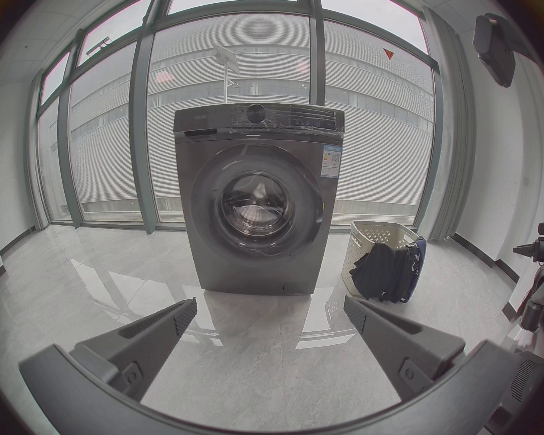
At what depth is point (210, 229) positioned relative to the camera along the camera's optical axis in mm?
565

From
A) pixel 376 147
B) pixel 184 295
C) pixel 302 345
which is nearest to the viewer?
pixel 302 345

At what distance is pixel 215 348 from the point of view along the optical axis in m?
0.477

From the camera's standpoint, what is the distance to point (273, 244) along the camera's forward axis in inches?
23.71

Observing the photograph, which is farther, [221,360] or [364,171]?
[364,171]

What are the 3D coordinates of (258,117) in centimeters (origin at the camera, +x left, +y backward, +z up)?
(4.0, -43.4, 30.7)

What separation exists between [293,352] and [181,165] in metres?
0.815

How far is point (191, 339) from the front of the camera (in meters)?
0.491

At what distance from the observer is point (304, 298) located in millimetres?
739

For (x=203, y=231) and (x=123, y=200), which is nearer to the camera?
(x=203, y=231)

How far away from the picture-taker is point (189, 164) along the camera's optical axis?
49.5 centimetres

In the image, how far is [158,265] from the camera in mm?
878

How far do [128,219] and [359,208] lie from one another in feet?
7.974

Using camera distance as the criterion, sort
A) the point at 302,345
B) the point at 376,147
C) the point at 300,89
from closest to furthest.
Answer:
1. the point at 302,345
2. the point at 300,89
3. the point at 376,147

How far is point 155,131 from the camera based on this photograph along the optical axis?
1.054m

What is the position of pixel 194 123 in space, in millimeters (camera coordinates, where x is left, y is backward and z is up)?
(253, -436, 313)

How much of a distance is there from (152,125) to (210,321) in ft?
5.086

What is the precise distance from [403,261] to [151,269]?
142.7cm

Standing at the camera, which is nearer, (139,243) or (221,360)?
(221,360)

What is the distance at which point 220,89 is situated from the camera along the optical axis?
0.970 m

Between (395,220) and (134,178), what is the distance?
2642mm

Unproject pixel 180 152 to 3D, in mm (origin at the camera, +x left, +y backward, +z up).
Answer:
(317, -477, 231)

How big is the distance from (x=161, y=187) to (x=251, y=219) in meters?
1.184
